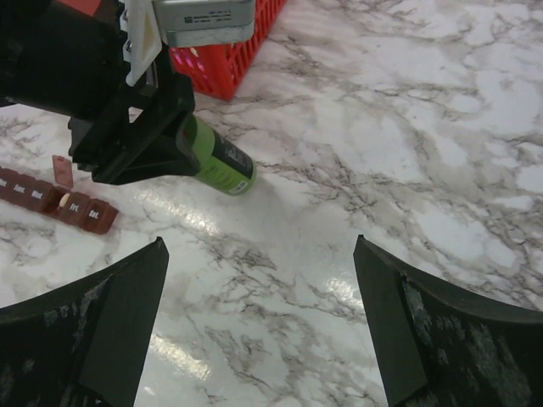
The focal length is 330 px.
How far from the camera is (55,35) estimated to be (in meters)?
0.15

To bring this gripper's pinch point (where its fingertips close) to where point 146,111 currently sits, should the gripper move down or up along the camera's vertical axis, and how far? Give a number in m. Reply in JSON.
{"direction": "up", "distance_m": 0.071}

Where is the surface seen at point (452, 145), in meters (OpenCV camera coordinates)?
(0.214, -0.072, 0.396)

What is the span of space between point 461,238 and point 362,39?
0.30 metres

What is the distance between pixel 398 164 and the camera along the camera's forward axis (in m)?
0.40

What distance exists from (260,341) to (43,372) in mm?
304

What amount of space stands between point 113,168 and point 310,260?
233 millimetres

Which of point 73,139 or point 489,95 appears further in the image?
point 489,95

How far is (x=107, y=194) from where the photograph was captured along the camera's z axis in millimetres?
426

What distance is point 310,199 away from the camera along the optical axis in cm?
39.4

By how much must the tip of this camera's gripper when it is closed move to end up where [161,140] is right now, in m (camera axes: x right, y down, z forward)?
(-0.067, -0.062, 0.068)

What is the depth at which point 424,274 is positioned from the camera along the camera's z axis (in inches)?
4.05

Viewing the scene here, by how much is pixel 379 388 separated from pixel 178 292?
0.23 metres

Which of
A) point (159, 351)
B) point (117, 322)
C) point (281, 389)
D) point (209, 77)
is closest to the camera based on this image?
point (117, 322)

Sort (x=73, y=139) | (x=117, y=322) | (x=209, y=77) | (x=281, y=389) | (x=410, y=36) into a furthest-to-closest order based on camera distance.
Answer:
(x=410, y=36) → (x=209, y=77) → (x=281, y=389) → (x=73, y=139) → (x=117, y=322)

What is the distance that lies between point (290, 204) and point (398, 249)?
13.0 centimetres

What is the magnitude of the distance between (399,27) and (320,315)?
1.313 feet

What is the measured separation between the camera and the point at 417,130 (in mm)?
407

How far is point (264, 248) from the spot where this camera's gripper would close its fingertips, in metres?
0.23

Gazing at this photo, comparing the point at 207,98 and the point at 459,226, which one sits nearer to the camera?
the point at 459,226

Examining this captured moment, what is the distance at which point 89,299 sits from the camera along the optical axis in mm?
87

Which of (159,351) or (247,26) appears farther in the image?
(159,351)

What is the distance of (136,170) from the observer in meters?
0.24

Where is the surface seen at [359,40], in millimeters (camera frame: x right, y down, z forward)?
(119, -229, 460)

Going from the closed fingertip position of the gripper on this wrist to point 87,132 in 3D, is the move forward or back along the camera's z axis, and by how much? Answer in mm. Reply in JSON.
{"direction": "forward", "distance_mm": 38}

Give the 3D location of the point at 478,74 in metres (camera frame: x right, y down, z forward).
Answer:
(0.263, -0.168, 0.423)

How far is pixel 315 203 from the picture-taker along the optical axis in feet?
1.29
